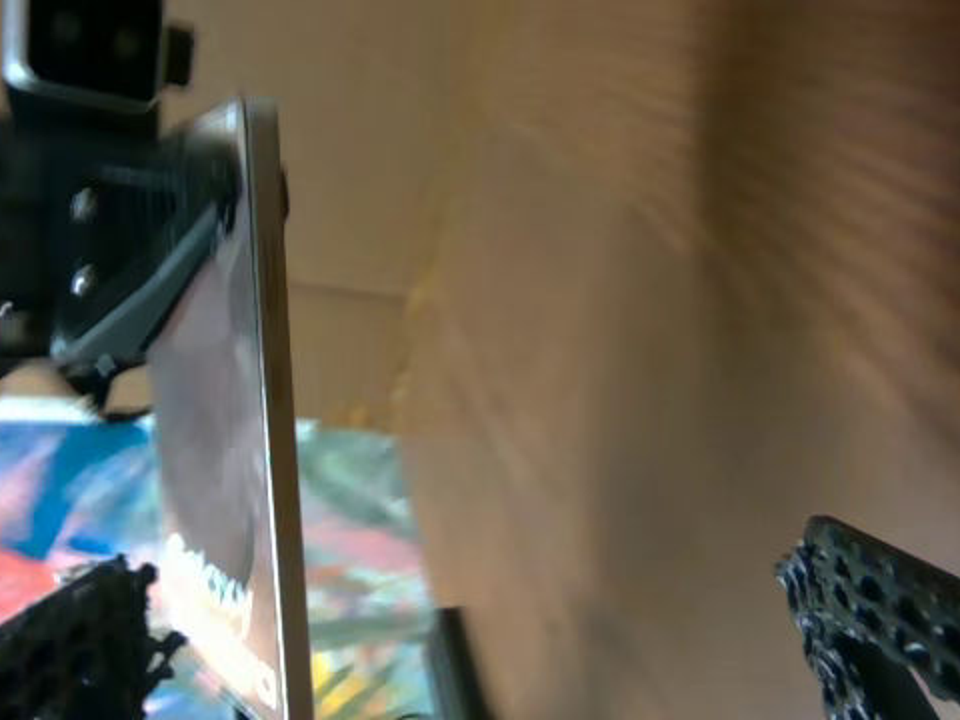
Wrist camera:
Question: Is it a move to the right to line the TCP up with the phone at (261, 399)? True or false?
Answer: False.

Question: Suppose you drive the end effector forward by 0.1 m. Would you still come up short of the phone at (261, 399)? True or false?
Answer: False.

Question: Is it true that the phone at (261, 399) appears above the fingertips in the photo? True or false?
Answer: True.

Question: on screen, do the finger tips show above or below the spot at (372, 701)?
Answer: Above.

